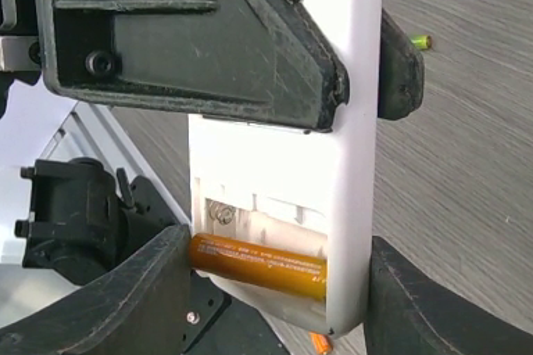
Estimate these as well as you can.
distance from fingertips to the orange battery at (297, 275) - 2.7cm
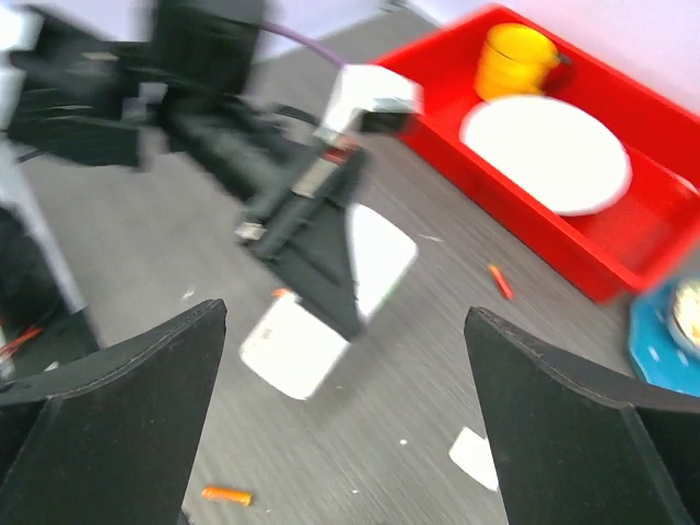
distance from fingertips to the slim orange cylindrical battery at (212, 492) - 31.8cm
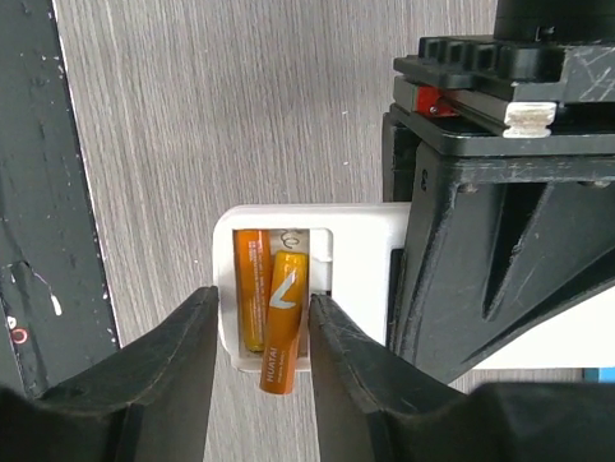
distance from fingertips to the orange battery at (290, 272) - 1.4cm
